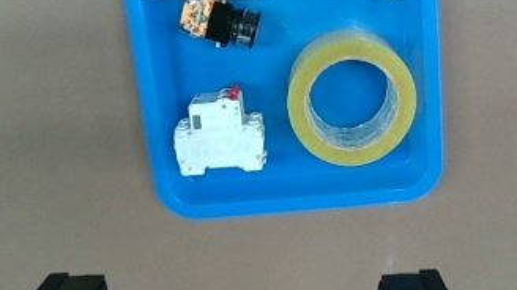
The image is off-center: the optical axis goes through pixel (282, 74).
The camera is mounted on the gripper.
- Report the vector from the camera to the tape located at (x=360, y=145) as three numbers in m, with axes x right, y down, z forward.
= (0.068, 0.062, 0.538)
